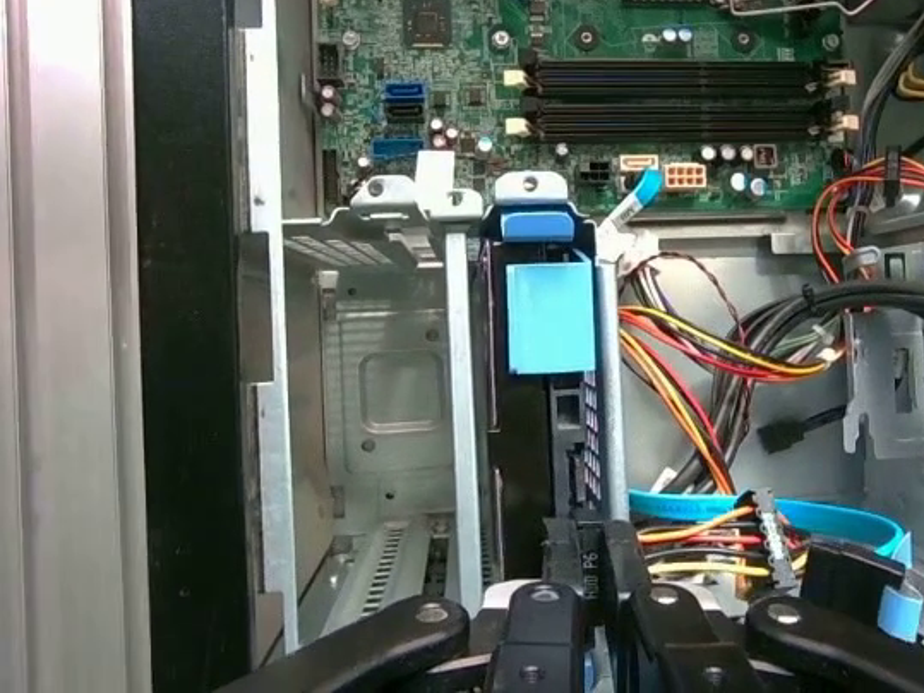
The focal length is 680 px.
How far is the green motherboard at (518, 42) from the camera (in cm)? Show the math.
Physical size ≈ 24.0 cm
Endpoints: (317, 42), (839, 42)
Apparent size = 839 - 317 = 522 px
Distance = focal length * physical size / apparent size = 680 * 24.0 / 522 = 31.3 cm
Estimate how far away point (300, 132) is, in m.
0.271
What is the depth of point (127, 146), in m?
0.300
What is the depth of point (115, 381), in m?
0.298
